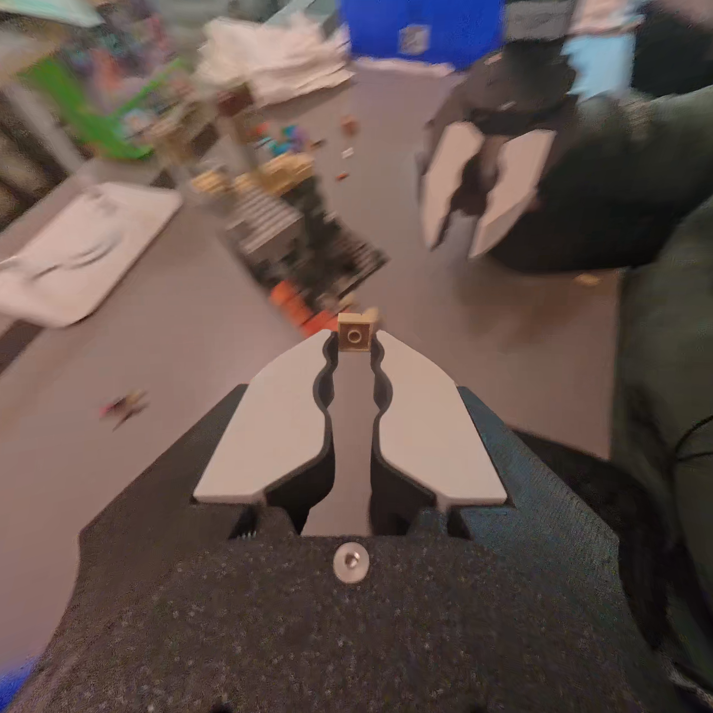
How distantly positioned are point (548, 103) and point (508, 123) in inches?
0.95

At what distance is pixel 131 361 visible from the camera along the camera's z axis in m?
0.31

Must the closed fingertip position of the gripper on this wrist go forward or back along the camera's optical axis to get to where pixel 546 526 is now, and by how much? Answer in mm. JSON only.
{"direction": "back", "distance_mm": 85}

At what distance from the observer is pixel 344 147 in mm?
437

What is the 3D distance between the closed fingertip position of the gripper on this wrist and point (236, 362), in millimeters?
192

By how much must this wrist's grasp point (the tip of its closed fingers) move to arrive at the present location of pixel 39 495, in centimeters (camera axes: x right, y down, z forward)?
(-27.0, 12.9, 11.3)

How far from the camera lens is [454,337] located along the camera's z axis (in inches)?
11.21

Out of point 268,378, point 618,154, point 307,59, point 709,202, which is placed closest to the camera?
point 268,378

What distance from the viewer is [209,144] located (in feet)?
1.55

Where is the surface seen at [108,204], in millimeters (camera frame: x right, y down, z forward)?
(-343, -210, 413)

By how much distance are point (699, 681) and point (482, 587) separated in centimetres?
29.2

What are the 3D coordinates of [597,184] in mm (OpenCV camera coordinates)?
(238, -170, 296)

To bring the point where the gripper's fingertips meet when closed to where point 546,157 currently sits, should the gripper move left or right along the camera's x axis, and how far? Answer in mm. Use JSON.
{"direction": "right", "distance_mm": 126}

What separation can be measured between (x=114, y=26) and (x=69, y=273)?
34.2 cm

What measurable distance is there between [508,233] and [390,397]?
0.989 feet

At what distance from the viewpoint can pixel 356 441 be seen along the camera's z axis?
251 millimetres

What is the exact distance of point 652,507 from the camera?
7.81 inches

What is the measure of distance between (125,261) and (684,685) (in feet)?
2.03

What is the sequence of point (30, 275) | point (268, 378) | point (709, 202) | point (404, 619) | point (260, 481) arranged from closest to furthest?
1. point (404, 619)
2. point (260, 481)
3. point (268, 378)
4. point (709, 202)
5. point (30, 275)

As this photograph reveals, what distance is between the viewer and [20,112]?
0.31 metres

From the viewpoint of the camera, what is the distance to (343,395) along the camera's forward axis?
270 mm

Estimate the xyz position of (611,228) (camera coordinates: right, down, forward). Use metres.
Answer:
(0.257, -0.129, 0.301)

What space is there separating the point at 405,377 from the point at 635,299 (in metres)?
0.29

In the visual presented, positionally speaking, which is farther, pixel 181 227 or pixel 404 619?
pixel 181 227

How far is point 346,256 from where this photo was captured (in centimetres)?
31.9

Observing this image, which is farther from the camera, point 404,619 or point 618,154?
point 618,154
